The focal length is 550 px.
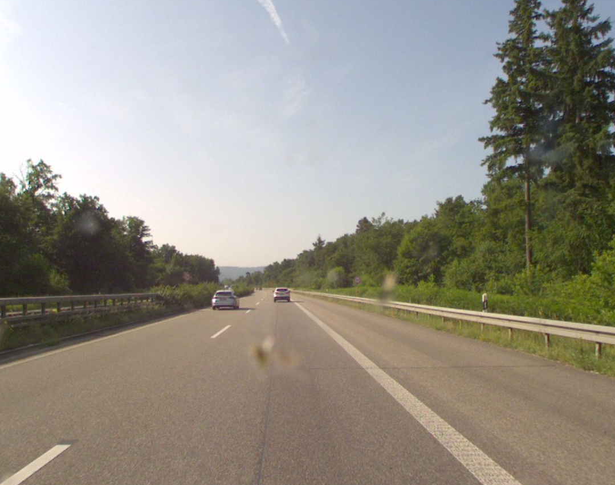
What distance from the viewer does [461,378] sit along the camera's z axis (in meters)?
9.21

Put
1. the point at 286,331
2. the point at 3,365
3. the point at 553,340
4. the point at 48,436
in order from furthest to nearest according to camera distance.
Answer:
1. the point at 286,331
2. the point at 553,340
3. the point at 3,365
4. the point at 48,436

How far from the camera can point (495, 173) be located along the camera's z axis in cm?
5576

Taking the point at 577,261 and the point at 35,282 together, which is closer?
the point at 577,261

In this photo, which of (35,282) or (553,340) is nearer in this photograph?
(553,340)

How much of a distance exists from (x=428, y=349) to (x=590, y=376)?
4.42 metres

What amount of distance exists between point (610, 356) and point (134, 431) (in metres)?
9.74

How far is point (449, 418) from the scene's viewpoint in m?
6.40

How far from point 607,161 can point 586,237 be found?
6.57 metres

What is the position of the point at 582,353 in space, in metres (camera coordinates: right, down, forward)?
(5.37, 2.18, 11.07)

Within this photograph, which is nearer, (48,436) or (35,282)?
(48,436)

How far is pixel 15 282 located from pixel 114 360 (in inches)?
2650

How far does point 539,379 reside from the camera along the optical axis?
909 cm

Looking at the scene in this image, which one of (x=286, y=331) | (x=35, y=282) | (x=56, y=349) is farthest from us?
(x=35, y=282)

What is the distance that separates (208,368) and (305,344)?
467cm

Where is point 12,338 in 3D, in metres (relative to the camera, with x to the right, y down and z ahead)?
(-7.51, 2.42, 13.48)

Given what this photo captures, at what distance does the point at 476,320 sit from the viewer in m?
17.0

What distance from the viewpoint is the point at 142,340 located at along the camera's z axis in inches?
649

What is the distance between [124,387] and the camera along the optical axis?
838 centimetres

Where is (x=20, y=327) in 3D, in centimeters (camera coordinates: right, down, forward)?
(-831, 242, 1534)

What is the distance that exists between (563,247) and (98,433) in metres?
50.2

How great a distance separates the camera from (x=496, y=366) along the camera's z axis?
34.6ft

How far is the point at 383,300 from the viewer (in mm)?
31951
